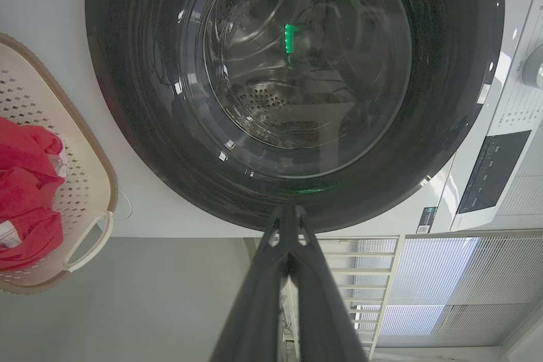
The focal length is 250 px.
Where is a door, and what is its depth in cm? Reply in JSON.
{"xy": [130, 122], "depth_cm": 32.3}
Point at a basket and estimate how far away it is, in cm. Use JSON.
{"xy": [104, 168], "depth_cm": 39.4}
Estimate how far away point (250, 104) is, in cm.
37.8
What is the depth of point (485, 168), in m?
0.392
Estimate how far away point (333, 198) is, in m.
0.385
